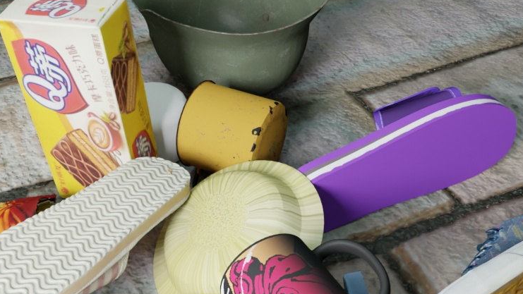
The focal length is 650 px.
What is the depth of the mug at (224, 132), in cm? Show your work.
Opposite edges: (177, 127), (287, 127)
Real size across the line of sight ~ 12.4 cm
Size in the image = 287 - 177 = 110 px
Distance = focal length * real size / size in the image = 650 * 12.4 / 110 = 73.3 cm
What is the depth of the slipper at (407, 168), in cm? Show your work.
Opposite edges: (314, 186), (511, 110)
Real size across the line of sight ~ 22.7 cm
Size in the image = sqrt((511 - 314)**2 + (186 - 110)**2) = 211 px
Distance = focal length * real size / size in the image = 650 * 22.7 / 211 = 69.9 cm
